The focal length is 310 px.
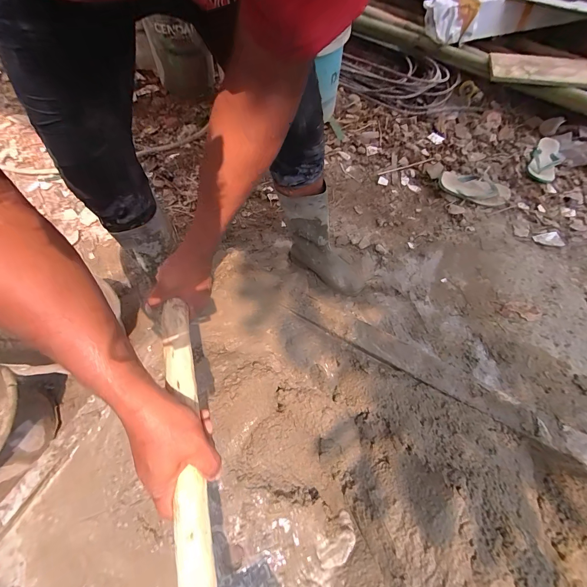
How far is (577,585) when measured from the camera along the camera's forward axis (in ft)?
2.222

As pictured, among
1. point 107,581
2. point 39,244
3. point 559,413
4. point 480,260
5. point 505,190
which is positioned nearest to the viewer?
point 39,244

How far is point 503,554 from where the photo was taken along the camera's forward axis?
599 mm

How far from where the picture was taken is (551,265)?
1.066 metres

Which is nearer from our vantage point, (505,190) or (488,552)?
(488,552)

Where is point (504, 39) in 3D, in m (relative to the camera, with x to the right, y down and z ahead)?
(0.949, -1.142, 1.383)

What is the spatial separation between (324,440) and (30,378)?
81.4 centimetres

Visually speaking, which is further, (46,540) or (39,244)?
(46,540)

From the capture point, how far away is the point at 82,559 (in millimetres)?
603

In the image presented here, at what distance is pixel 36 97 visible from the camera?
47.3 cm

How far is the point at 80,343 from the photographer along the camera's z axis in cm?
29.2

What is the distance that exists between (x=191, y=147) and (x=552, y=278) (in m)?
1.469

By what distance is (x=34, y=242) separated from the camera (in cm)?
28.6

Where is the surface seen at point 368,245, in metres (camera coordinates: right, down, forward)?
(0.269, -0.172, 1.104)

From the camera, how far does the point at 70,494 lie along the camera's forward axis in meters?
0.649

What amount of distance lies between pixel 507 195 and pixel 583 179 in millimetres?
318

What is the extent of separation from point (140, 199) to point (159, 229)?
12.3 centimetres

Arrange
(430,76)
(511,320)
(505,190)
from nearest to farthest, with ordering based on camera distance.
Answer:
1. (511,320)
2. (505,190)
3. (430,76)

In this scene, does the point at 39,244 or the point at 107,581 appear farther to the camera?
the point at 107,581

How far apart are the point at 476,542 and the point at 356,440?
0.283 metres

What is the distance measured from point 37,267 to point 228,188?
0.718ft

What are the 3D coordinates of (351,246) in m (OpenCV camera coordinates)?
(0.209, -0.167, 1.100)

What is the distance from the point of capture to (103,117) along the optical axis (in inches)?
20.56
